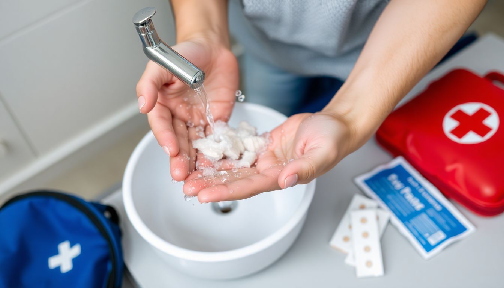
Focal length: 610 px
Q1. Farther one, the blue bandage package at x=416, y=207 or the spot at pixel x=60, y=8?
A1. The spot at pixel x=60, y=8.

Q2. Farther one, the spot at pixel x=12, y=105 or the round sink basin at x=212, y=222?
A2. The spot at pixel x=12, y=105.

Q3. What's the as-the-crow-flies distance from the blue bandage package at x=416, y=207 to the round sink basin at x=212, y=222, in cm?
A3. 24.2 centimeters.

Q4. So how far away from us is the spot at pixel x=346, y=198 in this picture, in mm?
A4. 747 millimeters.

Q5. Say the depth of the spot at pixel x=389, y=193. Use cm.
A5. 74.1 centimeters.

